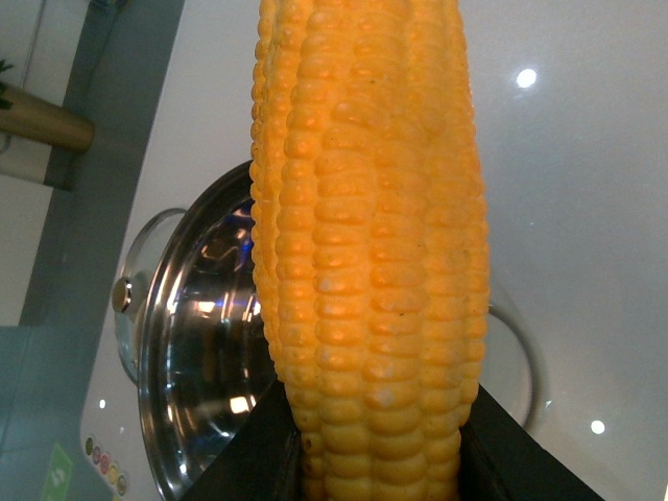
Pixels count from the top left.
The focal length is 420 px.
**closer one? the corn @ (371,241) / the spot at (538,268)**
corn @ (371,241)

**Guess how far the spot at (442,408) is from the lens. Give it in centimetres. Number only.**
6.7

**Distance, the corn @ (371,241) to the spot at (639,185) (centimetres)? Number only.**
27.6

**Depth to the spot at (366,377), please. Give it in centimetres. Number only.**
6.5

